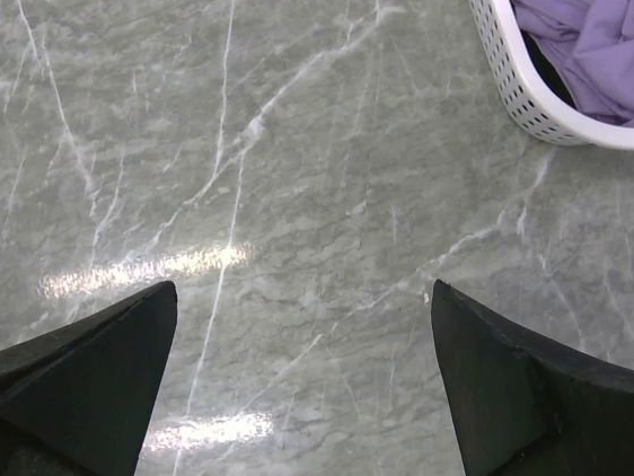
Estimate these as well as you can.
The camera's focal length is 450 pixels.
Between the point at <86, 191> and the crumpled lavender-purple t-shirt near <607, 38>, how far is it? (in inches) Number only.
15
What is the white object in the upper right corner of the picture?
It is a plastic basket with small holes in its side.
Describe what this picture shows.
Two dark gripper fingers reach over a shiny grey marble-patterned surface, with a white perforated basket holding purple fabric in the top right corner.
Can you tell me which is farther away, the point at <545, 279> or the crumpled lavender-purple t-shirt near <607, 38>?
point at <545, 279>
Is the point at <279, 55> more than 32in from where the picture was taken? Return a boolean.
false
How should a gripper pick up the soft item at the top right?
Pinch a raised fold from above and lift it slowly so it doesn't snag on the rim.
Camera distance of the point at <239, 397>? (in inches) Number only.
13
